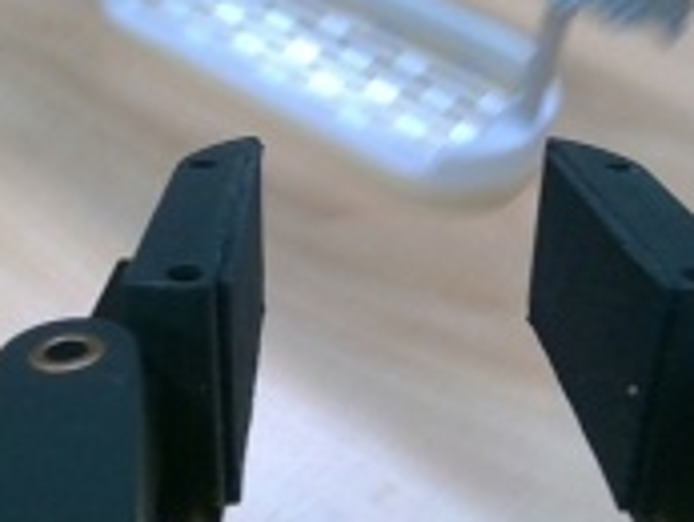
Q1. If I'm looking through this camera, how far away is pixel (647, 343) (mm)?
A1. 79

Q2. Which lies at the greater depth: pixel (627, 275) or pixel (419, 315)?
A2. pixel (419, 315)

Q3. whether pixel (302, 46) is farther from the viewer than pixel (387, 359)
Return a boolean.
A3. True

Q4. How much distance separates the camera from pixel (70, 50) (mm)?
A4. 291

Q5. Work out how far pixel (266, 182) is from the camera's viewpoint. (in mm)
A5. 261

